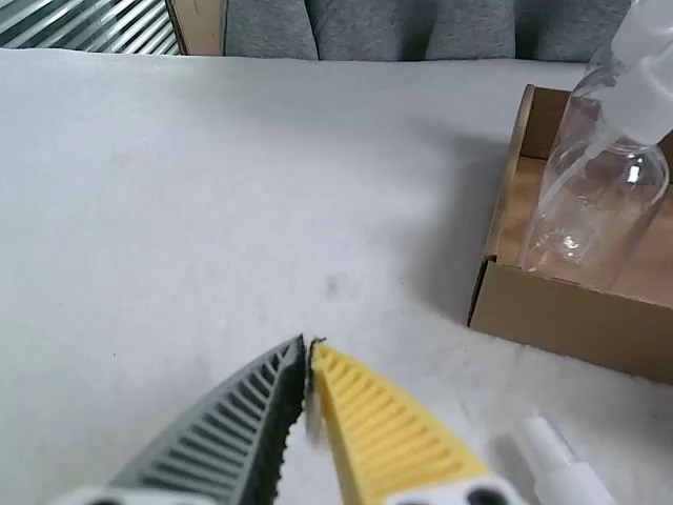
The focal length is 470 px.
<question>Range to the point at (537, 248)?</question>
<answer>216 millimeters</answer>
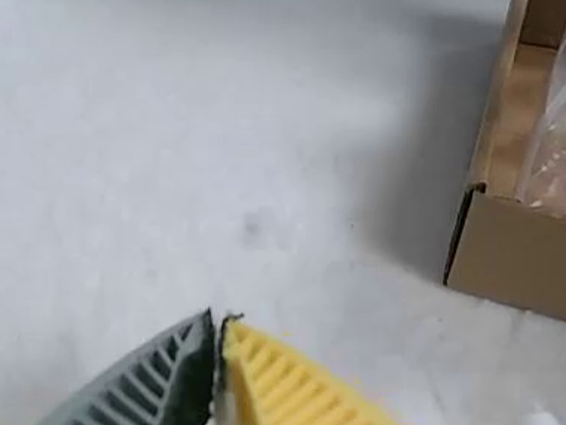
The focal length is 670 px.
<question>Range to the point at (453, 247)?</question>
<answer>219 millimeters</answer>
